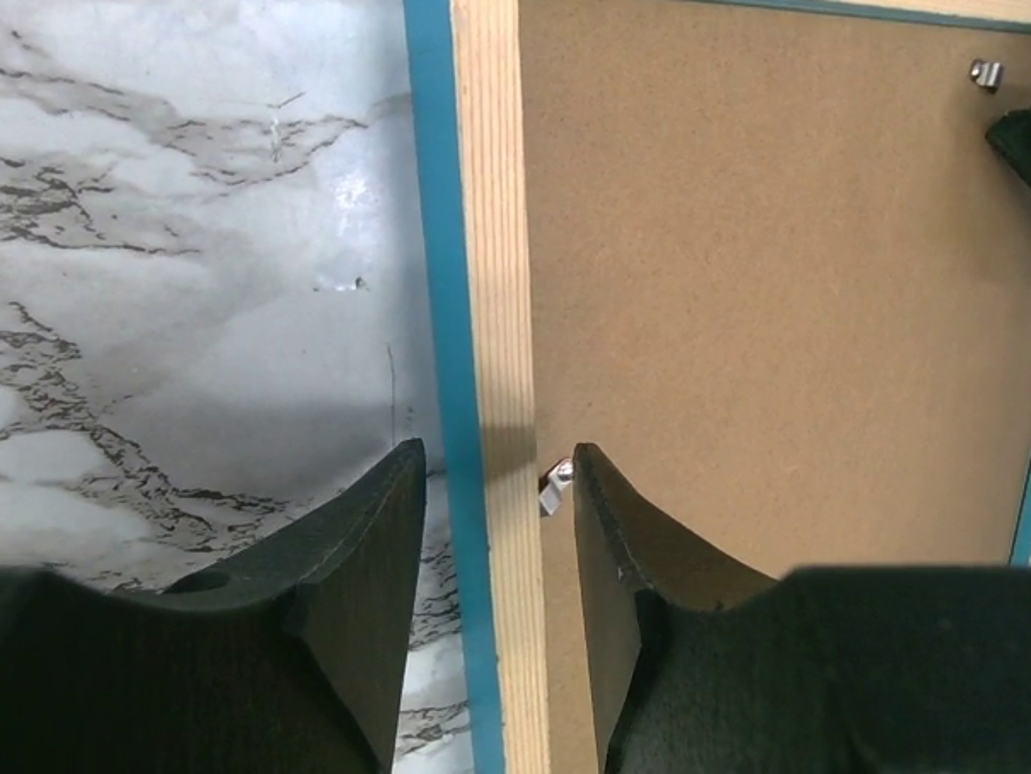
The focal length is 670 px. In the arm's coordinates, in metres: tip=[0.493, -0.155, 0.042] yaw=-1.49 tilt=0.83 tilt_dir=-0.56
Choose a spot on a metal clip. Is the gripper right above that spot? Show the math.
Metal clip: at (559, 476)
Going straight down, the gripper lands at: (497, 456)
Error right in the picture: about 0.025 m
Error up in the picture: about -0.014 m
Picture right, in the arm's axes = (cos(yaw), sin(yaw)) = (cos(-1.49), sin(-1.49)) = (0.081, -0.997)
Picture up, in the arm's axes = (-sin(yaw), cos(yaw)) = (0.997, 0.081)
Move = error right * picture right + error up * picture up = 0.025 * (0.081, -0.997) + (-0.014) * (0.997, 0.081) = (-0.012, -0.026) m
Goal = tip + move = (0.493, -0.155) + (-0.012, -0.026) = (0.481, -0.181) m
Distance to move = sqrt((-0.012)^2 + (-0.026)^2) = 0.029 m
Lined up (within 0.02 m)? 0.029 >= 0.02, so no
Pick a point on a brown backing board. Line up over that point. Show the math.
Brown backing board: at (793, 271)
Going straight down, the gripper lands at: (497, 456)
Error right in the picture: about 0.109 m
Error up in the picture: about 0.035 m
Picture right, in the arm's axes = (cos(yaw), sin(yaw)) = (cos(-1.49), sin(-1.49)) = (0.081, -0.997)
Picture up, in the arm's axes = (-sin(yaw), cos(yaw)) = (0.997, 0.081)
Move = error right * picture right + error up * picture up = 0.109 * (0.081, -0.997) + 0.035 * (0.997, 0.081) = (0.044, -0.106) m
Goal = tip + move = (0.493, -0.155) + (0.044, -0.106) = (0.537, -0.261) m
Distance to move = sqrt(0.044^2 + (-0.106)^2) = 0.115 m
Lined up before moving (within 0.02 m)? 0.115 >= 0.02, so no
